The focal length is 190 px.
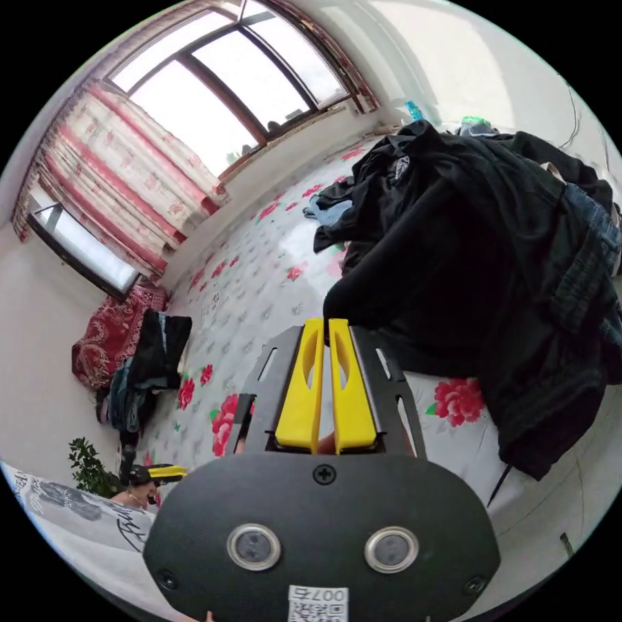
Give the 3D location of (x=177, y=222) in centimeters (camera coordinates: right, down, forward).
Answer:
(-117.7, -79.7, 139.2)

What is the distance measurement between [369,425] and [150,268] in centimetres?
214.8

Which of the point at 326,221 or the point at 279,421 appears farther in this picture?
the point at 326,221

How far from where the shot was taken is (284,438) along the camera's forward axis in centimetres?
5.7

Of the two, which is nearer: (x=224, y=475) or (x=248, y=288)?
(x=224, y=475)

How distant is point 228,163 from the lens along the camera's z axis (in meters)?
1.402

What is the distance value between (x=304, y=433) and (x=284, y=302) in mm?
602

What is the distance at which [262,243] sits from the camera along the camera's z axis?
1053mm

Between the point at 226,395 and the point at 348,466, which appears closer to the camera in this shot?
the point at 348,466

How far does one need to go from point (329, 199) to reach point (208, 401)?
0.934m

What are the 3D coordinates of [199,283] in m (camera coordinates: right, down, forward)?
(-0.843, -0.218, 1.321)

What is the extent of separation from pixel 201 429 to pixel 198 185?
5.705 feet

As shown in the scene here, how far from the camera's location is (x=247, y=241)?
3.958 feet

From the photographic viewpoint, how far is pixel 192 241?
1558mm

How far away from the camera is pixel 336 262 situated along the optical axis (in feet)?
2.072

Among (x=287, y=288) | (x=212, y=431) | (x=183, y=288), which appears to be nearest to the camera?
(x=212, y=431)

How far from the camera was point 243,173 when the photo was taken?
4.565 ft

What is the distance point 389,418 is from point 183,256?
2061mm

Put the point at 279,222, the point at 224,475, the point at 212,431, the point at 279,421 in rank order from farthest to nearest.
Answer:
the point at 279,222, the point at 212,431, the point at 279,421, the point at 224,475

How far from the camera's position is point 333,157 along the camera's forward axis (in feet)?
4.921

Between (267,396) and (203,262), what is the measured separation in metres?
1.809

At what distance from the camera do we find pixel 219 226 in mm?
1588

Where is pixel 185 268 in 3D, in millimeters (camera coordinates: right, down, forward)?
(-1242, -439, 1672)
